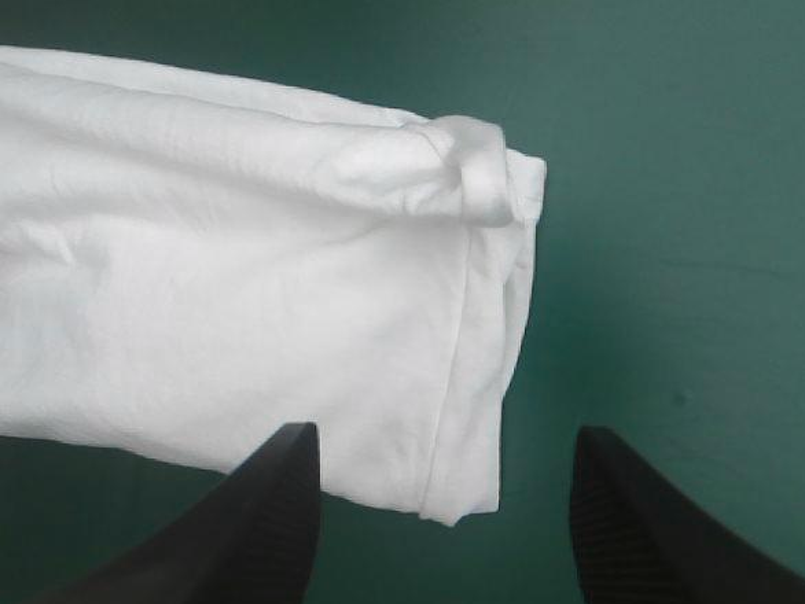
Operator: What forward advance puts the fingertips level with the cloth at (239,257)? I need it in cm. Format: JSON
Robot: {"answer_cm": 13.9}
Operator: Would lining up on the cloth mean heading right? Format: JSON
Robot: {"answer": false}
